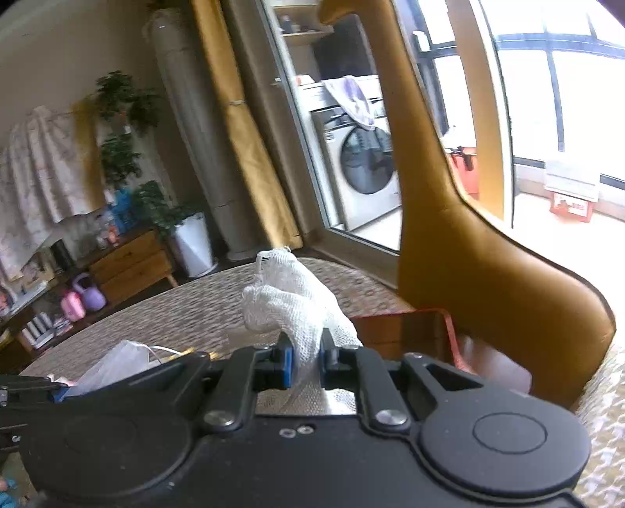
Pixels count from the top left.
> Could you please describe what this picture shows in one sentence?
A black gripper holds a bunched white cloth over a woven-patterned surface in a home, with a tan chair, a washing machine, plants and a wooden cabinet in the background.
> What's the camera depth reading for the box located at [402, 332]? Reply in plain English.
I'd estimate 36 centimetres.
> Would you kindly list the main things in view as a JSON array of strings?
["black gripper", "white cloth", "tan chair", "washing machine", "green plant", "white planter", "wooden cabinet", "curtains", "windows"]
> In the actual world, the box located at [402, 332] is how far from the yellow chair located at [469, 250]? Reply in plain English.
About 34 centimetres.
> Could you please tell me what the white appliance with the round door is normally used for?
Washing clothes
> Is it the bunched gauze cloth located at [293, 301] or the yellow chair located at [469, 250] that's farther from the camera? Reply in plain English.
The yellow chair is farther.
